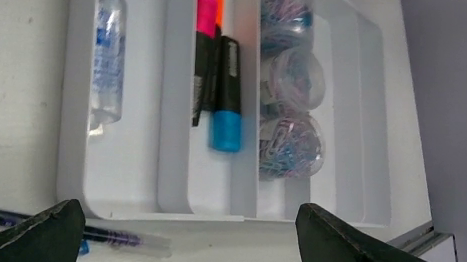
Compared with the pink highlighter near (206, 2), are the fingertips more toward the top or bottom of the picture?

Bottom.

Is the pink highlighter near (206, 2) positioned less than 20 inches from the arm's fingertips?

Yes.

